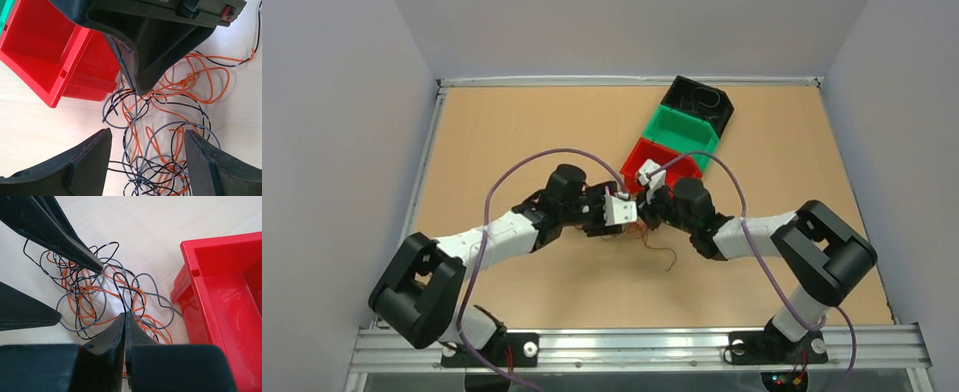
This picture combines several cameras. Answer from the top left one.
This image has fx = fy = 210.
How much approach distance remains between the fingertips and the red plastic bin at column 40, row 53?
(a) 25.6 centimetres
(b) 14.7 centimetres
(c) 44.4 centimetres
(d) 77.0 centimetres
(b)
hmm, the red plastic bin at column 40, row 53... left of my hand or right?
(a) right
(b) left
(b)
